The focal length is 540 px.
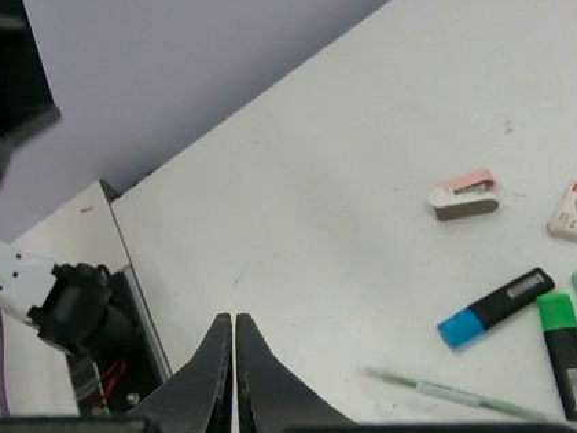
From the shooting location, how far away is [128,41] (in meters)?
0.72

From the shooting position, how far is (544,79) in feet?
2.07

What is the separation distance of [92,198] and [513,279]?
1.950ft

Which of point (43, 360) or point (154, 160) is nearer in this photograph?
point (43, 360)

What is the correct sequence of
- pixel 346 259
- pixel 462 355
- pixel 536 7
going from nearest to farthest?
pixel 462 355, pixel 346 259, pixel 536 7

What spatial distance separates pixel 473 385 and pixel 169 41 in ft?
1.88

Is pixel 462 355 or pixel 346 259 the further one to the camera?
pixel 346 259

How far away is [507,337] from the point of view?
488 millimetres

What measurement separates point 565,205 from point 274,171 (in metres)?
0.34

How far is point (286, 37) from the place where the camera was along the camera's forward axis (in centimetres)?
82.7

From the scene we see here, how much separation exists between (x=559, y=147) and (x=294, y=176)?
29.2 cm

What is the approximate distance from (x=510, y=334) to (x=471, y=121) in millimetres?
256

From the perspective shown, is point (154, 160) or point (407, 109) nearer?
point (407, 109)

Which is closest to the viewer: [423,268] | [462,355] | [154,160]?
[462,355]

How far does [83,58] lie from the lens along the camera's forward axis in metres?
0.70

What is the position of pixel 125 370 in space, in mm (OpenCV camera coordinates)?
(-188, 178, 601)

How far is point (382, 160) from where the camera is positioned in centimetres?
65.2

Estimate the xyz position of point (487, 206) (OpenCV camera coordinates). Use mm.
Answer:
(195, -9, 553)

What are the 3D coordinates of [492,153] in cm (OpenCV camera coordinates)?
(21.7, -6.7, 60.2)

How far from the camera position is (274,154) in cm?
72.7

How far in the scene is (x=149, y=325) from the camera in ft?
2.11

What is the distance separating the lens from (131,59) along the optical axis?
2.413ft

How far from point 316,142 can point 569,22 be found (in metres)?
0.32
